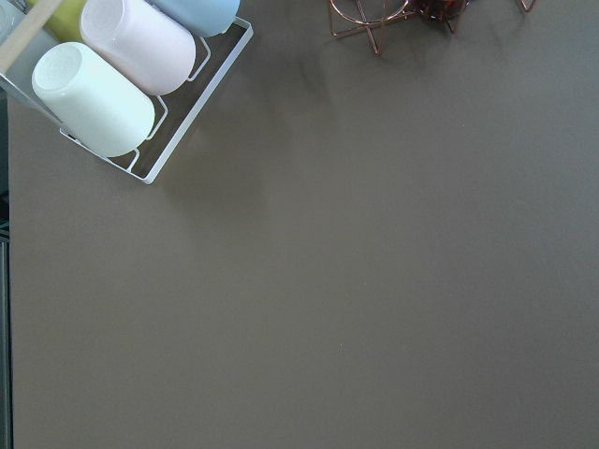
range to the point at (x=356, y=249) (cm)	44.0
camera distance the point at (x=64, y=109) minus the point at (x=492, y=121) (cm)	-10.6
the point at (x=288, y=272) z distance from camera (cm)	44.1
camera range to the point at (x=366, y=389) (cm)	40.5
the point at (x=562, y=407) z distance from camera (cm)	38.3
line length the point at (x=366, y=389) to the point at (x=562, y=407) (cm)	17.2
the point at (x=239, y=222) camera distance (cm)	46.1
